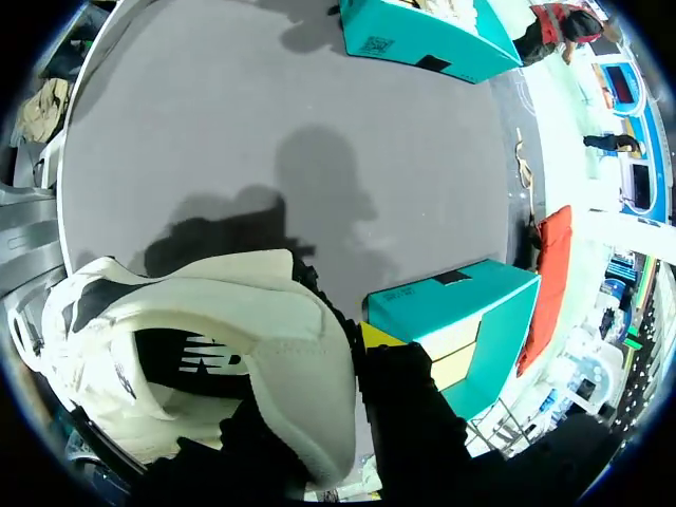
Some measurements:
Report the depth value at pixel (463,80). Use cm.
32.7cm
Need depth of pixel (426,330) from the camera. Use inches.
9.0in
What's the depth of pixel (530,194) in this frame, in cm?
152.0cm
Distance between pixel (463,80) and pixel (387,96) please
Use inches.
8.4in
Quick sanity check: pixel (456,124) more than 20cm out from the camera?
yes
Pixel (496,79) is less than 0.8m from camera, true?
no
